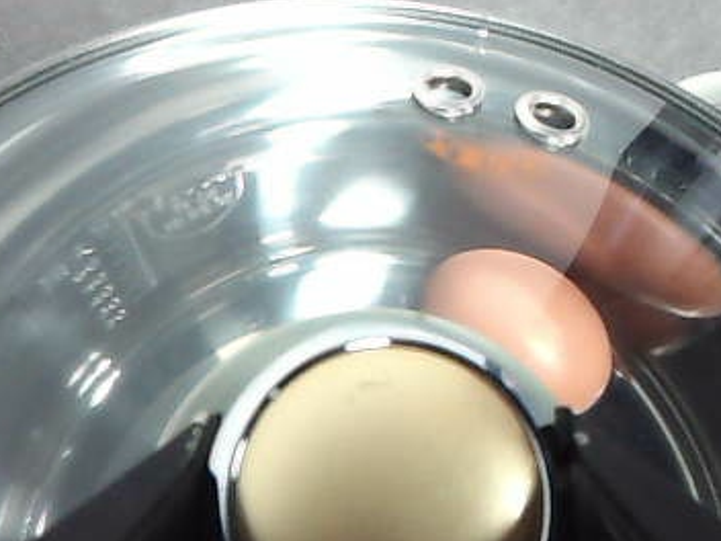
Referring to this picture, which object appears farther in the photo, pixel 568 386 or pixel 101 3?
pixel 101 3

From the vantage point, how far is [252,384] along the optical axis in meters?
0.115

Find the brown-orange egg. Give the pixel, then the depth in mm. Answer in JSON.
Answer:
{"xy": [537, 318], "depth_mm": 226}

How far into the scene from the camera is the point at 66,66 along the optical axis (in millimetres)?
194

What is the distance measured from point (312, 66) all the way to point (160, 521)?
12.8cm

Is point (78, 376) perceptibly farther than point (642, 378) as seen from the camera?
No

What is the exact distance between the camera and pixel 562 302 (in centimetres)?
23.2

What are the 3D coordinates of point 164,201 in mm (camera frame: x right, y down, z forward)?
(-43, -15, 207)

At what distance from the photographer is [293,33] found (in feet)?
0.665

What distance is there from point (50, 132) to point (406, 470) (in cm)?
12.2

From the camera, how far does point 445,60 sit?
0.211 m

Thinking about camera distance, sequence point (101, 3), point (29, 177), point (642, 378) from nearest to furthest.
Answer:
1. point (29, 177)
2. point (642, 378)
3. point (101, 3)

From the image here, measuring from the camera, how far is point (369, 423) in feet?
0.358

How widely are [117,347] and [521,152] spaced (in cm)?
10.4

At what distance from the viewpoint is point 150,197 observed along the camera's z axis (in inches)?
8.08

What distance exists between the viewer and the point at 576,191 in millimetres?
224

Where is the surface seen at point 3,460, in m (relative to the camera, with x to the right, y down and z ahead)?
(-0.077, 0.041, 0.204)
